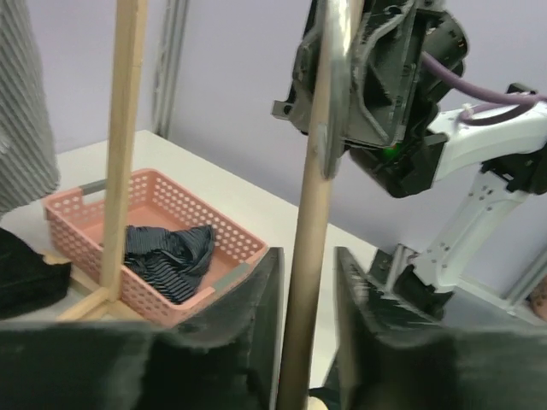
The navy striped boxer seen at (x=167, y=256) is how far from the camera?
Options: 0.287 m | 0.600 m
0.600 m
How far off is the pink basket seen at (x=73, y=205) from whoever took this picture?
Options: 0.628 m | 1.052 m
0.628 m
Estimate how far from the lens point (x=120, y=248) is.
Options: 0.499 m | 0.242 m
0.499 m
